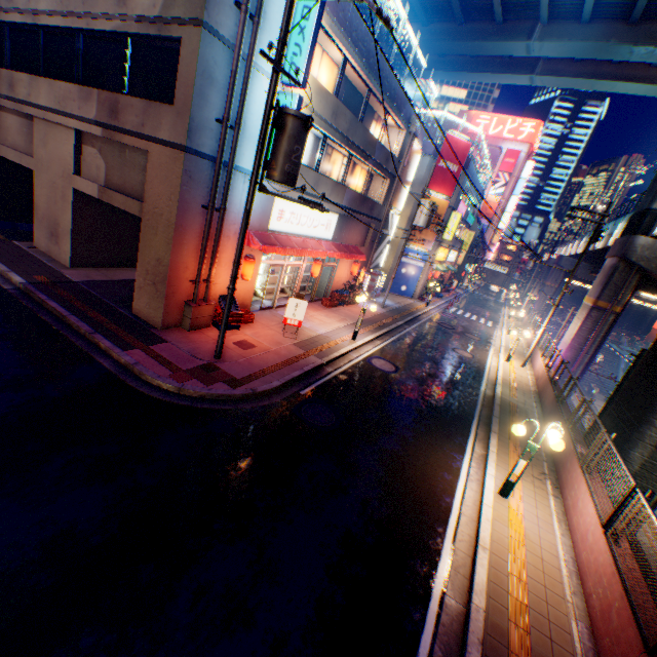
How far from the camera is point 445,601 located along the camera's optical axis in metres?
5.67

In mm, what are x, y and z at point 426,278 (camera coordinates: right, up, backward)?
(9653, 4902, -32344)

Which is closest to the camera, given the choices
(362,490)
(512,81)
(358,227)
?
(362,490)

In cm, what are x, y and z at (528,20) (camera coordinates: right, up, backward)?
(1681, 2597, -2766)

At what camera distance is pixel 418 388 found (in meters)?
13.5

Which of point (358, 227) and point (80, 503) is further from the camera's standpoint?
point (358, 227)

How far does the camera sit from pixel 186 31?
8734 mm

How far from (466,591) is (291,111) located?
1047 cm

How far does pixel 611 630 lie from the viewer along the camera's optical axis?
17.3 ft

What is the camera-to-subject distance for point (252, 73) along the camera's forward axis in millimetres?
10188

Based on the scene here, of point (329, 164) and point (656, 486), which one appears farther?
point (329, 164)

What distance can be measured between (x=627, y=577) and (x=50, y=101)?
21193 mm

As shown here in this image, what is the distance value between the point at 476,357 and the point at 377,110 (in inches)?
621

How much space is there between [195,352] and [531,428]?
12.6 meters

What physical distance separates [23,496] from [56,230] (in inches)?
511

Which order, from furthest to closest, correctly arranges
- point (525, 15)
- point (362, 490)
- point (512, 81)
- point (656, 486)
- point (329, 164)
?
point (512, 81) → point (525, 15) → point (329, 164) → point (656, 486) → point (362, 490)

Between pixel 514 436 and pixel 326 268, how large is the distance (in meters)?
13.9

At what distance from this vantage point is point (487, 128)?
67938 millimetres

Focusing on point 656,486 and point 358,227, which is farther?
point 358,227

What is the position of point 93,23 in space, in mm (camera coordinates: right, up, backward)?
(-7442, 9689, -10422)

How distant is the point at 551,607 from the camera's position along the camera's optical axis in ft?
19.5

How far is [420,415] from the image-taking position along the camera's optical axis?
11.5 m

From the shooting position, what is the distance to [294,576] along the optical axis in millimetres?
5332
